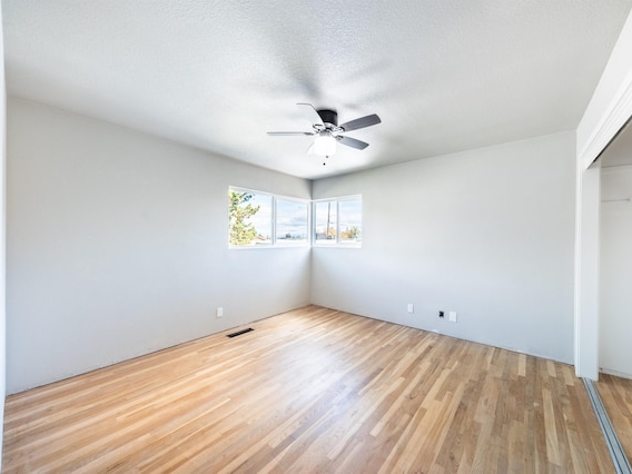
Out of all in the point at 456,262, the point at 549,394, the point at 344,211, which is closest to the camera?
the point at 549,394

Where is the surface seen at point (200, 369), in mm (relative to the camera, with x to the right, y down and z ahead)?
(-1167, 1361, 2748)

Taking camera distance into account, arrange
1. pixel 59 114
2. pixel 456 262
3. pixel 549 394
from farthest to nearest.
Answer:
pixel 456 262
pixel 59 114
pixel 549 394

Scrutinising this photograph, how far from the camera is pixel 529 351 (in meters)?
2.93

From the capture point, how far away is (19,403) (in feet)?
7.31

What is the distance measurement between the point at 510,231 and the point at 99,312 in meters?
4.64

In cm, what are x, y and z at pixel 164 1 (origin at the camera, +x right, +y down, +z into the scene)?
(-77, -120, 138)

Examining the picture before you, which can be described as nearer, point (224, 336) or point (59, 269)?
point (59, 269)

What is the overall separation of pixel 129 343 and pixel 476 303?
4163 millimetres

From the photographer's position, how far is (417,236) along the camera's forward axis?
3835mm

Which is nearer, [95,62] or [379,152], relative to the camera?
[95,62]

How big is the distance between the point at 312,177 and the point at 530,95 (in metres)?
3.49

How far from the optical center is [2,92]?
1759 mm

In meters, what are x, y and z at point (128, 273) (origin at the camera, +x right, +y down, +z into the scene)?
(-2.06, 0.40, 3.01)

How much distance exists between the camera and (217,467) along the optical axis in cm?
159

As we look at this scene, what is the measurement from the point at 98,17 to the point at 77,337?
2.72 meters

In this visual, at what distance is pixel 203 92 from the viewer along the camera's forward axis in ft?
7.27

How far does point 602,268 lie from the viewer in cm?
252

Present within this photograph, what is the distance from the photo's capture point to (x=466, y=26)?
4.69 ft

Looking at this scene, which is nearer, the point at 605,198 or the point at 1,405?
the point at 1,405

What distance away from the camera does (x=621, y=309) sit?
2.44 m

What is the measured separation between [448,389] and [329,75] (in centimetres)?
281

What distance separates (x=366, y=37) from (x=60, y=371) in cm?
377
